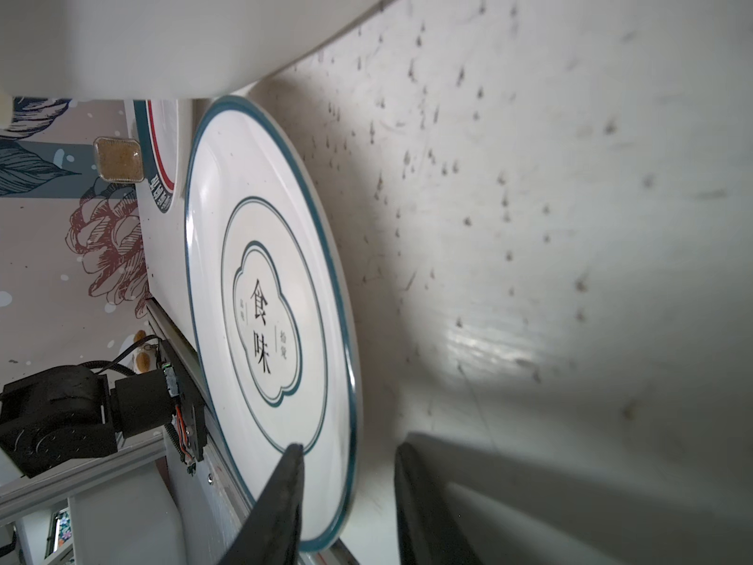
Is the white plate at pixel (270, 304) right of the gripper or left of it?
Confirmed: left.
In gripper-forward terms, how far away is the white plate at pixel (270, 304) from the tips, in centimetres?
Approx. 6.4 cm.
